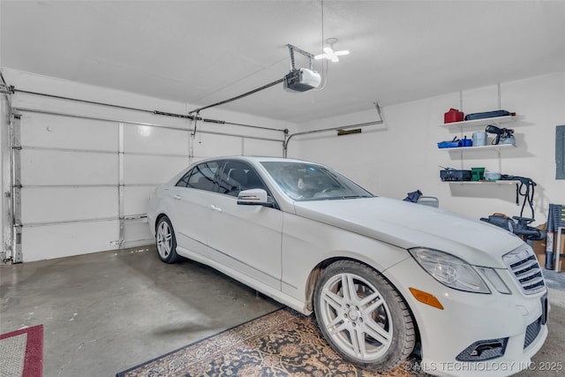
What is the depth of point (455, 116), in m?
4.574
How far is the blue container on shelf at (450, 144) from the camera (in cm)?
459.0
